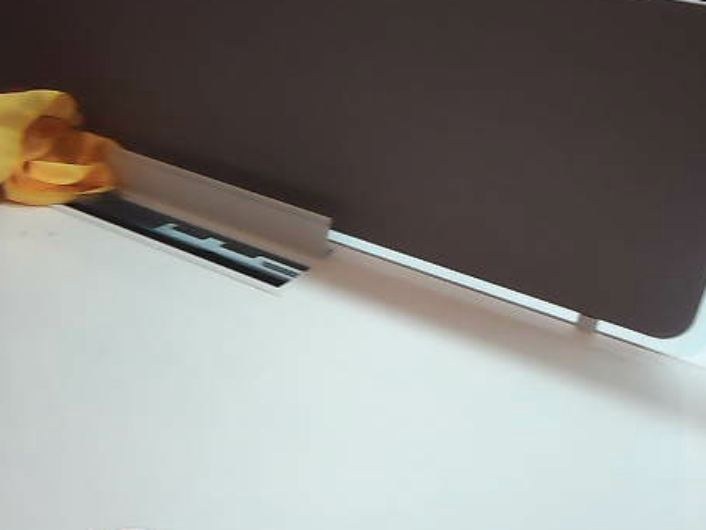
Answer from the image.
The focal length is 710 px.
How far does pixel (306, 479) lie from the point of view of this shot (centimetres)?
54.7

How far back from the lens is pixel (160, 252) (centimetres)?
86.5

How much distance separates the camera from pixel (545, 108) (centimetres)?
69.8

Pixel (494, 71) is how far from the camera (centimetres)?
71.4

